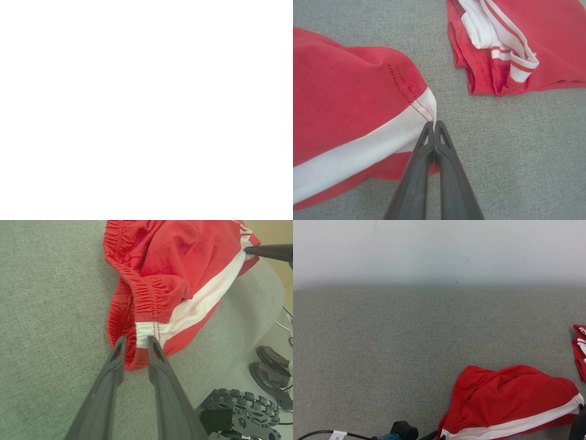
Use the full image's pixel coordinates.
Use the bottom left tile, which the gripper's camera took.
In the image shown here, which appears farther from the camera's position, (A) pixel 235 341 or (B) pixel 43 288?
(A) pixel 235 341

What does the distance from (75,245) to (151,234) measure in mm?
93

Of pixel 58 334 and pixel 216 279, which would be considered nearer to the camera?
pixel 58 334

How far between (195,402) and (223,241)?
20.7cm

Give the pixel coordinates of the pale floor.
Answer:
(274,341)

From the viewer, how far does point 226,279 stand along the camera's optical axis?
0.205 meters

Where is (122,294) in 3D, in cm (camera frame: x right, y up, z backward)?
(-2.3, 3.4, -14.2)

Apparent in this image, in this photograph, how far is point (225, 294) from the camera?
0.874 feet

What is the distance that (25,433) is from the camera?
8.9 cm

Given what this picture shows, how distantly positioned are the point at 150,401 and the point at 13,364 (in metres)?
0.116

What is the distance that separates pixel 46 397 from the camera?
0.337ft

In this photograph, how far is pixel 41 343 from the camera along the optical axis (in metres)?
0.114

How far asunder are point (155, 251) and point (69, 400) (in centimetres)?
15.6

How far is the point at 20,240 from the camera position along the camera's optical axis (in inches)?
5.85

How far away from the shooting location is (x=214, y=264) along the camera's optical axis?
0.200 meters

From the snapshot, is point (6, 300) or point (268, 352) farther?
point (268, 352)

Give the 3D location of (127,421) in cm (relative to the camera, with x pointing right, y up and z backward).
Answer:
(-1.6, -7.9, -12.2)

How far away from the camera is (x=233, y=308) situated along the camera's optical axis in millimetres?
262
